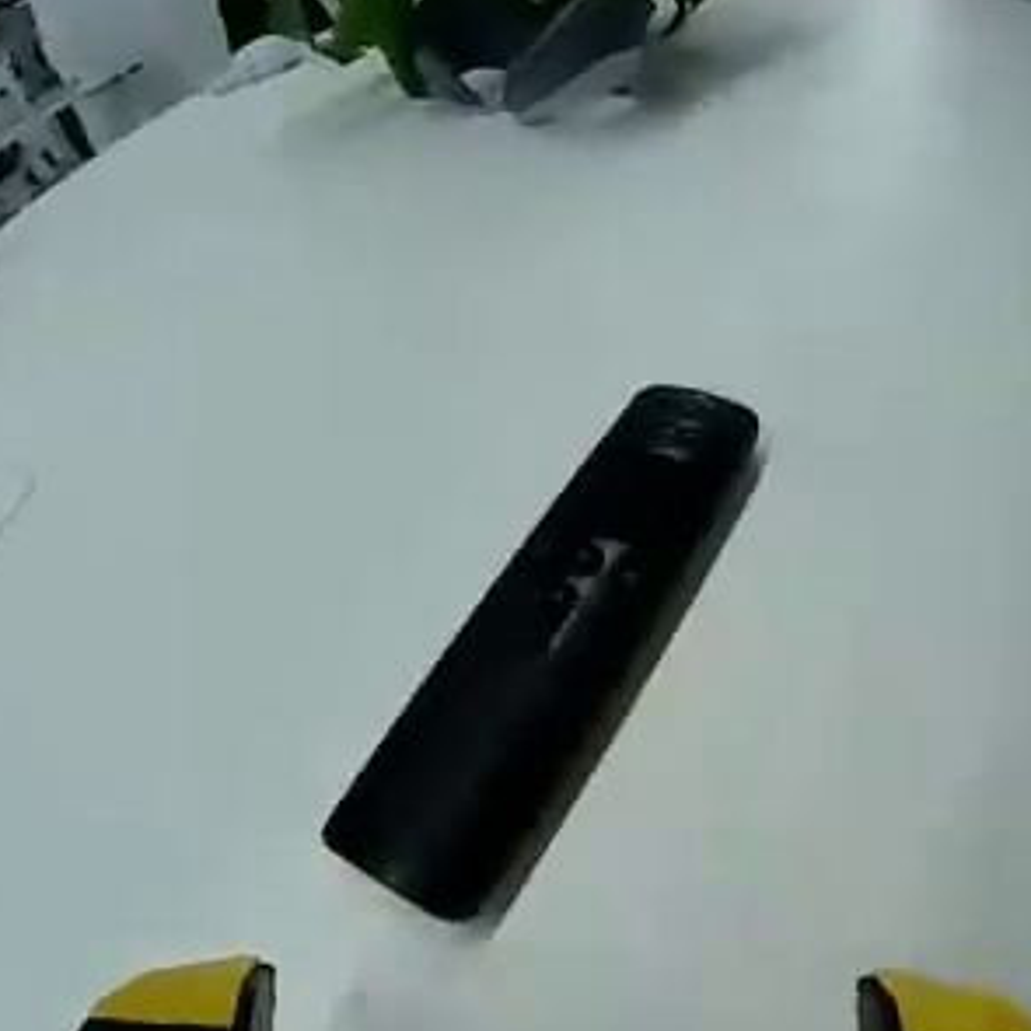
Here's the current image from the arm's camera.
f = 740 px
Quick check: width of the long black remote control near <445, 809>?
Answer: Something like 0.038 m.
